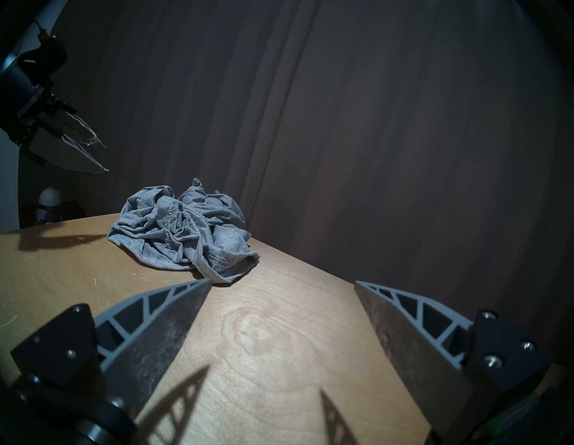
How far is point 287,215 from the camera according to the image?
931 mm

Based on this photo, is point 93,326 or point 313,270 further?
point 313,270

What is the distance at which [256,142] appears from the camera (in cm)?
90.8

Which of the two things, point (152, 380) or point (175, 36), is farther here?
point (175, 36)

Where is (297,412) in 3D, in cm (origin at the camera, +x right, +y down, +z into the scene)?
(1.0, 12.7, 12.9)

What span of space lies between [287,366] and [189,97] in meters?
1.216

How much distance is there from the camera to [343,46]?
0.762 metres

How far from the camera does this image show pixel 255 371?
0.497ft

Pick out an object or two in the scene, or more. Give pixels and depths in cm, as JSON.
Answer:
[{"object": "garment", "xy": [221, 250], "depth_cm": 23.1}]

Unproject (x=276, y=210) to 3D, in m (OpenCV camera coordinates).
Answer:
(-0.029, -0.051, 0.936)

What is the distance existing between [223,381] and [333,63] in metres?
1.001

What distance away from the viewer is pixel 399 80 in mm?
715

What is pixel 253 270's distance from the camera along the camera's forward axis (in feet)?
0.934

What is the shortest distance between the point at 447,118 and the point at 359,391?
892 millimetres

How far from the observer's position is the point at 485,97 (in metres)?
0.604

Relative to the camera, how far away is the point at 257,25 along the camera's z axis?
86.3 cm

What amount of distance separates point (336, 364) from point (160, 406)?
14.1cm

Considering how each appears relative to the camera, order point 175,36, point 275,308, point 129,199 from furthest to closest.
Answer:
point 175,36
point 129,199
point 275,308
